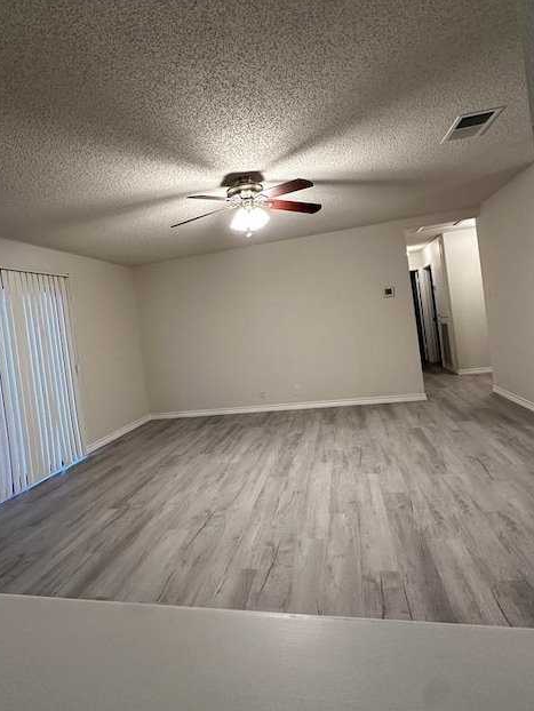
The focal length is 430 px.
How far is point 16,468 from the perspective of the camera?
399 cm

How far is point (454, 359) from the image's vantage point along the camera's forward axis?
773cm

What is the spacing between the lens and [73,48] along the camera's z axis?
5.00ft

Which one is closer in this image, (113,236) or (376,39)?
(376,39)

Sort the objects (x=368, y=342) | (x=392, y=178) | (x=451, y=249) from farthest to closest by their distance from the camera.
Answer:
(x=451, y=249)
(x=368, y=342)
(x=392, y=178)

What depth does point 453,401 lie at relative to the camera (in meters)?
5.76

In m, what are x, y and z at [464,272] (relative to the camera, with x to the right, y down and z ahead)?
(3.27, -1.41, 7.32)

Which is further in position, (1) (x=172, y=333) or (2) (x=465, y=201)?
(1) (x=172, y=333)

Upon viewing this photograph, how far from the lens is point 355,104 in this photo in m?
2.30

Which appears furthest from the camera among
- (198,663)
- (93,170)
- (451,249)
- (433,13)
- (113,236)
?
(451,249)

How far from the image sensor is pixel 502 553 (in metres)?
2.31

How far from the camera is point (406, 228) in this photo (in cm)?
577

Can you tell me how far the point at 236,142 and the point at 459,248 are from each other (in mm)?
5833

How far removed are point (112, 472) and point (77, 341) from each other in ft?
5.59

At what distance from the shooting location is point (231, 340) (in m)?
6.44

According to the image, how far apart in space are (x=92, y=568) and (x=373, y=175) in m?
3.53

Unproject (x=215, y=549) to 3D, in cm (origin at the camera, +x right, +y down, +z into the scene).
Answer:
(-30, 111, 256)

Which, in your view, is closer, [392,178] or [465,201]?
[392,178]

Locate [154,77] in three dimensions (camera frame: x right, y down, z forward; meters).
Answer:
(-0.49, -1.21, 1.77)

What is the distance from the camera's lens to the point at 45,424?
4413mm

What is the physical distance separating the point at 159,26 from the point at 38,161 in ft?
4.51

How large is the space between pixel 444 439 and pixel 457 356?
3.76 metres

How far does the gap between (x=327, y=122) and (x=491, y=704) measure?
8.61 feet
